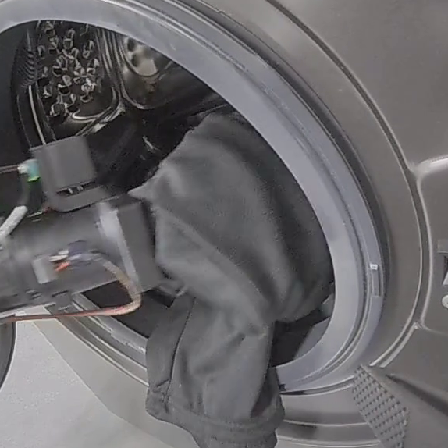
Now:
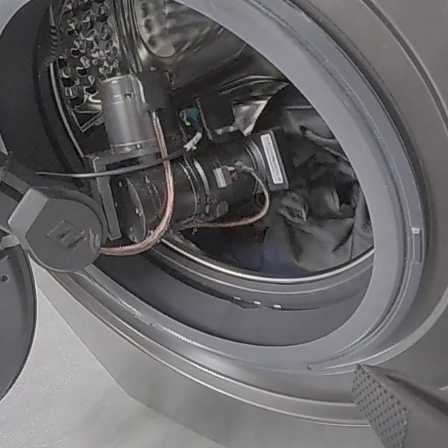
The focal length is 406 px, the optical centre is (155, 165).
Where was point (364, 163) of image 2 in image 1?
[321, 201]
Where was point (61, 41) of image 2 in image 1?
[41, 62]
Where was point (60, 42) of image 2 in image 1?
[39, 63]
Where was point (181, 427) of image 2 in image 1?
[161, 442]
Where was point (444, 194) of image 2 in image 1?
[402, 232]
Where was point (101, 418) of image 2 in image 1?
[81, 433]
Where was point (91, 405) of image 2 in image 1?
[72, 419]
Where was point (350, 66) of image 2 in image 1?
[306, 109]
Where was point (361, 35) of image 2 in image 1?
[318, 79]
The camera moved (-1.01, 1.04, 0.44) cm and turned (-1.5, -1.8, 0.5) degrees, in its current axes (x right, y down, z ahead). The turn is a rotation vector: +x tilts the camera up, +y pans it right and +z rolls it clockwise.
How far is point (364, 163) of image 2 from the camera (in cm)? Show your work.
Match in image 1: (321, 201)
Lens distortion: too large to triangulate
Depth by eye ≈ 14.4 cm
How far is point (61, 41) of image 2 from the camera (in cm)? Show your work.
Match in image 1: (41, 62)
Lens distortion: too large to triangulate
Depth by eye ≈ 30.1 cm
